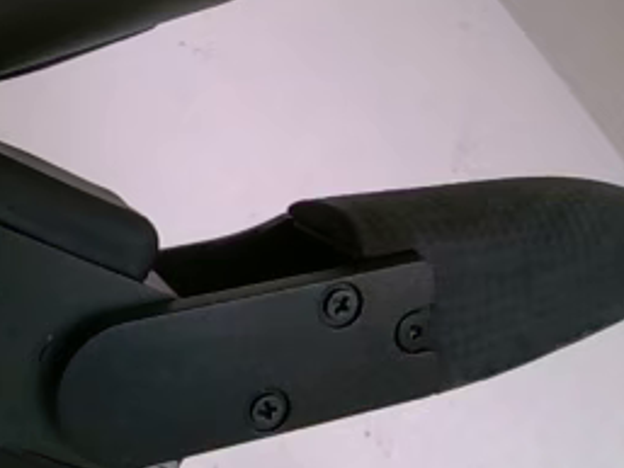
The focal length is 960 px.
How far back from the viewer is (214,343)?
0.084 metres

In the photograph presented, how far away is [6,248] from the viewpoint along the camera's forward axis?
0.076m

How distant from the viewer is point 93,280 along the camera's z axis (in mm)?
80

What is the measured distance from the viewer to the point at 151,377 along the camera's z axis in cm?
8.2

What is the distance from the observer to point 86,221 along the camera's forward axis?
0.079 m
